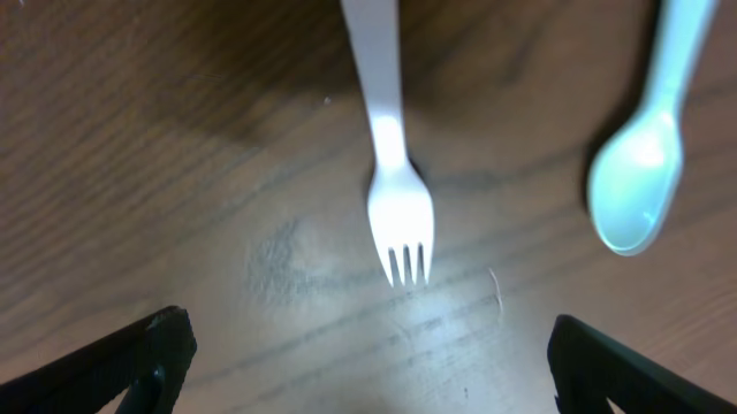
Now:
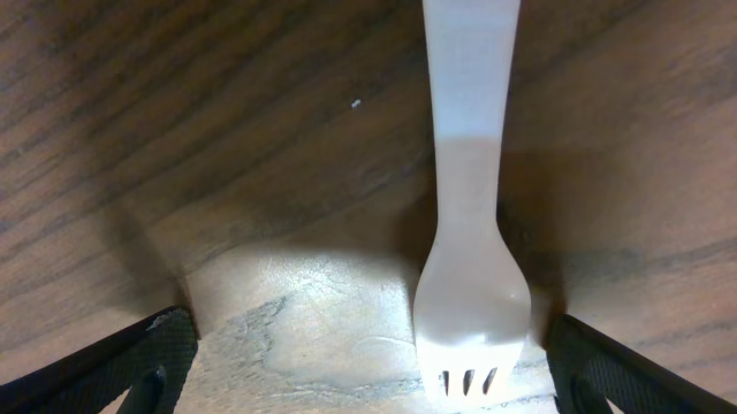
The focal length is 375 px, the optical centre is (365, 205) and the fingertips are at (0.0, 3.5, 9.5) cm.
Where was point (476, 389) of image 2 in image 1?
[414, 265]
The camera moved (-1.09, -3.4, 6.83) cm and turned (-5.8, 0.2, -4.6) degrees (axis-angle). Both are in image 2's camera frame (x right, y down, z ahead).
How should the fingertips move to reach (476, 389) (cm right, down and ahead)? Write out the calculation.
Match in image 1: (414, 265)
Lens distortion: small
With the camera's turn undone = (414, 265) rotated by (5.8, -0.2, 4.6) degrees = (409, 230)
Parallax in y = 230 − 389 = -159 px
Pixels from centre = 230 − 205 = 25 px
Depth = (focal length × move down − pixels from centre × move ahead) / parallax = (375 × (-3.4) − 25 × 6.83) / (-159) = (-1275 − 170.75) / (-159) = -1445.75 / (-159) = 9.1 cm
Right of the camera = (x − centre x) × depth / focal length = (476 − 365) × 9.1 / 375 = 2.7 cm
Down from the camera = (y − centre y) × depth / focal length = (389 − 205) × 9.1 / 375 = 4.5 cm
Offset = (right, down, depth) − fingertips = (2.7, 4.5, 9.1) − (0.0, 3.5, 9.5) = (2.7, 1.0, -0.4) cm
Between the fingers? maybe
